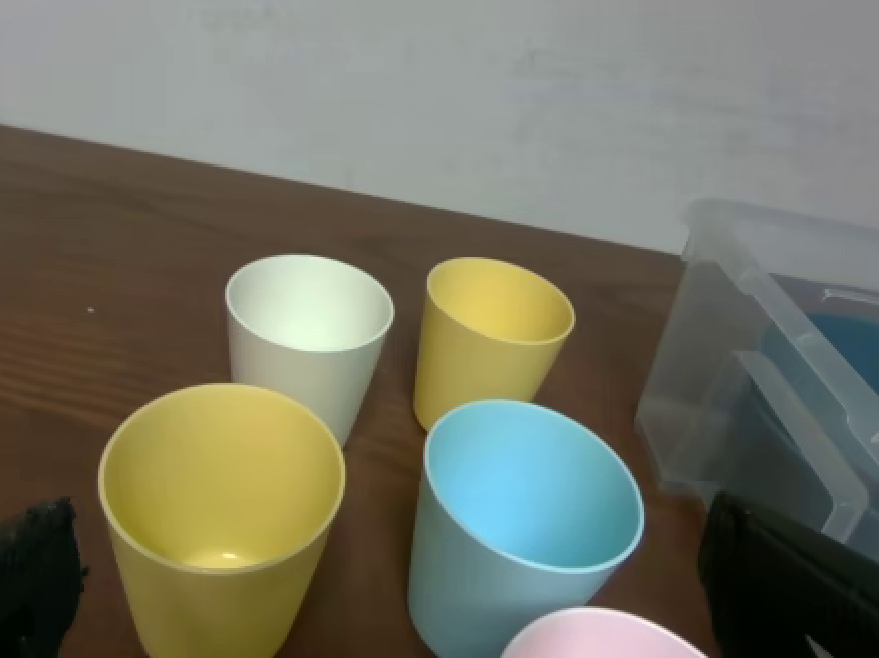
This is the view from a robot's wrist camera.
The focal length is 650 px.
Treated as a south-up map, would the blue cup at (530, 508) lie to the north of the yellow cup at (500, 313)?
Yes

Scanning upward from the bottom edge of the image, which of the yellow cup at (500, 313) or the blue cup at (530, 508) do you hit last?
The yellow cup

